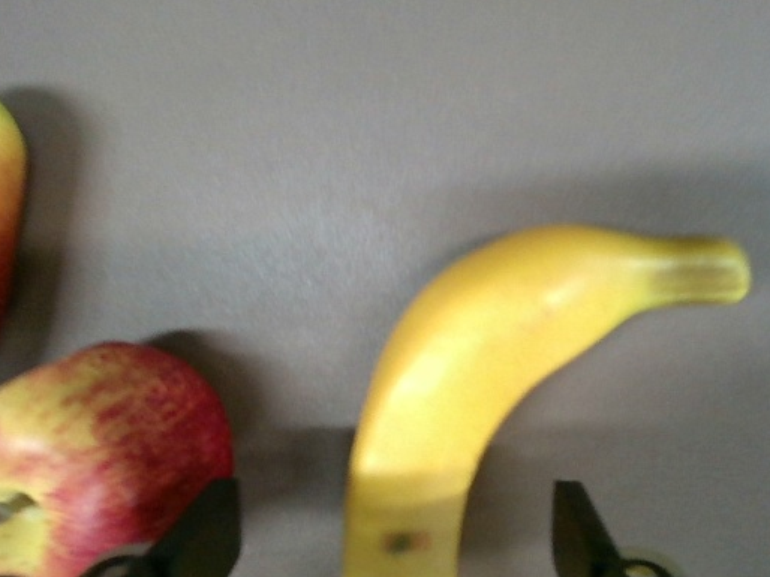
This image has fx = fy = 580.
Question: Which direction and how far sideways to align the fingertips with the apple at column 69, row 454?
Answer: 0.07 m left

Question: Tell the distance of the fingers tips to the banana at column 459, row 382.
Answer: approx. 0.05 m

